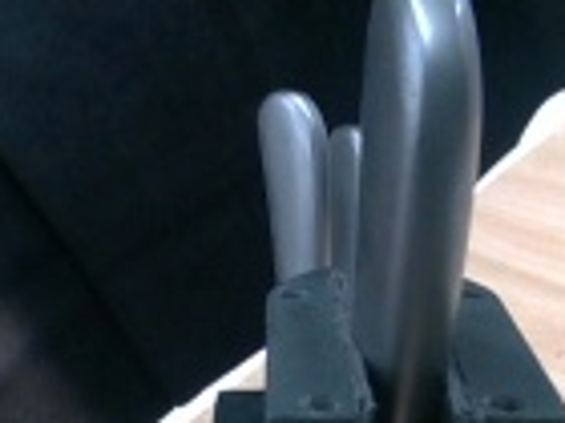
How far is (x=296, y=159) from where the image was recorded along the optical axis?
0.18 m

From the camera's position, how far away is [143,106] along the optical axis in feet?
3.98

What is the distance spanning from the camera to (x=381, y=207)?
8.2cm

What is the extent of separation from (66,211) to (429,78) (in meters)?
1.17

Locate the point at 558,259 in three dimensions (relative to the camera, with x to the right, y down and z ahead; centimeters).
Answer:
(15.3, 2.7, 48.3)

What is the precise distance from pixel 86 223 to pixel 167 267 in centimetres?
13.7

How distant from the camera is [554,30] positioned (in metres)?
1.52

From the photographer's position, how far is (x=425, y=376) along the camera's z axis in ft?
0.28

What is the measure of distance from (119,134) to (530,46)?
2.425 ft

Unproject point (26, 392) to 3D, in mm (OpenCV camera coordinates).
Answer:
(-358, 256, 1218)

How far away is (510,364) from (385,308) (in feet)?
0.04

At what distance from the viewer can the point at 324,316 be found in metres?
0.10

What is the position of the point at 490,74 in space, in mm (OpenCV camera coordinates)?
(350, -228, 1494)

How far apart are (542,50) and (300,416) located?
154.8 cm

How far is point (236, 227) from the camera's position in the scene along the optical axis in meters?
1.31

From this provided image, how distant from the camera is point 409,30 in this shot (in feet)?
0.25

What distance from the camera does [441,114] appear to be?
0.08 metres

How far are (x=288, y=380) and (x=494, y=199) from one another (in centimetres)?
50.6

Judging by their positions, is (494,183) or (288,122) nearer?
(288,122)
